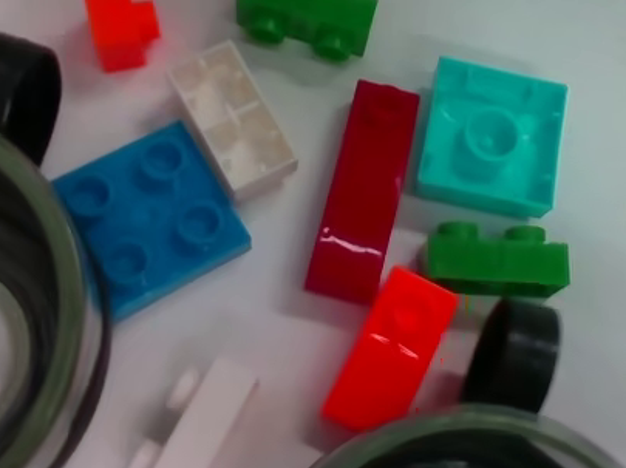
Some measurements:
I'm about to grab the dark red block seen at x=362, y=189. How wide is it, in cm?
1.6 cm, roughly.
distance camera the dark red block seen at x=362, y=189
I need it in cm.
20.7 cm from the camera.
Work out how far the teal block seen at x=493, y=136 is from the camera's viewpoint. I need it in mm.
218 mm.
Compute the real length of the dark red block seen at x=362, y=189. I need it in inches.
Best guess, 1.9 in.
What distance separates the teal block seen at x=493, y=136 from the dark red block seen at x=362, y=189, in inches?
1.3 in or so.
